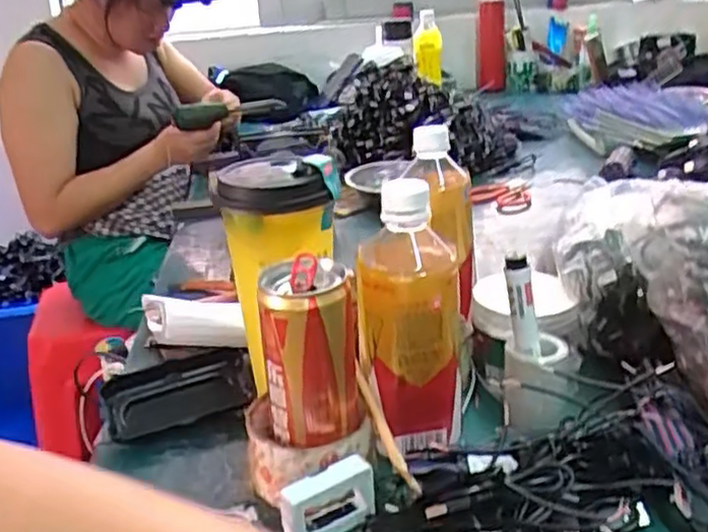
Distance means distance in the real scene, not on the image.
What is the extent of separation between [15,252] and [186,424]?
137.5cm

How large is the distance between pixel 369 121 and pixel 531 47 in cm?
85.4

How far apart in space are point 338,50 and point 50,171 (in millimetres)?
736

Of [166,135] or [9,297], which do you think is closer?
[166,135]

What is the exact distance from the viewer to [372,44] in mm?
1618

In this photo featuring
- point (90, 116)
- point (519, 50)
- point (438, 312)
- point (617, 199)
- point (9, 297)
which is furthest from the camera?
point (519, 50)

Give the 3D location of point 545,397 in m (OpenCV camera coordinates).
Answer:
(0.133, 0.091, 0.499)

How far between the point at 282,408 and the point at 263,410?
0.189ft

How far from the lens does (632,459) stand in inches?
17.43

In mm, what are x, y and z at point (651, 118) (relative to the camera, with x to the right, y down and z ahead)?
(486, -241, 1177)

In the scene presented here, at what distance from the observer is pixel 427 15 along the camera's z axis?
5.444ft

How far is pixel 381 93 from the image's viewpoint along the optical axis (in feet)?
3.882

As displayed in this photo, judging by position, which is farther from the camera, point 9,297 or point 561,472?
point 9,297

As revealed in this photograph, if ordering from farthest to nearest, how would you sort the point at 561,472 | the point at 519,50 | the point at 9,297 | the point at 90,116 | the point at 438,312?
the point at 519,50 → the point at 9,297 → the point at 90,116 → the point at 438,312 → the point at 561,472

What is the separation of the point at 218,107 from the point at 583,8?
44.07 inches

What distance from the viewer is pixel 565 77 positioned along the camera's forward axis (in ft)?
6.019

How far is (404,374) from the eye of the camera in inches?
18.45

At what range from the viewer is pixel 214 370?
0.578 m

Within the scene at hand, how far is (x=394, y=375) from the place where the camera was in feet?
1.530

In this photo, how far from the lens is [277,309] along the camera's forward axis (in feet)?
1.354

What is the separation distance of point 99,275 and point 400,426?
977 millimetres

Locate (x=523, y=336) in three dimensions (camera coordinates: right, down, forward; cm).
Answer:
(11.8, 4.9, 50.4)

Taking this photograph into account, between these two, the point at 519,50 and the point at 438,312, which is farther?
the point at 519,50
